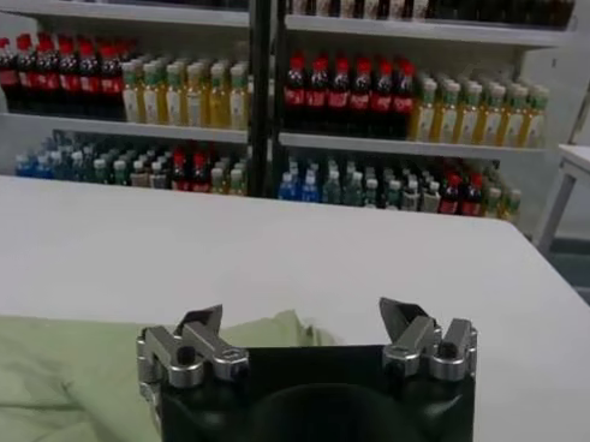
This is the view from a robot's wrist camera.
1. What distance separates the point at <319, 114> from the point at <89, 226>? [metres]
The distance is about 0.933 metres.
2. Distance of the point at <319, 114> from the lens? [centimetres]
The camera is 133.5 centimetres from the point at <319, 114>.
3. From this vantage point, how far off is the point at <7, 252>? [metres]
I'd say 0.489 metres.
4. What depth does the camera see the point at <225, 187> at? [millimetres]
Roughly 1436 millimetres.
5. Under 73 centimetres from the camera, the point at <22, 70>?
no
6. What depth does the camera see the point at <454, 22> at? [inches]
Somewhere near 48.0 inches.
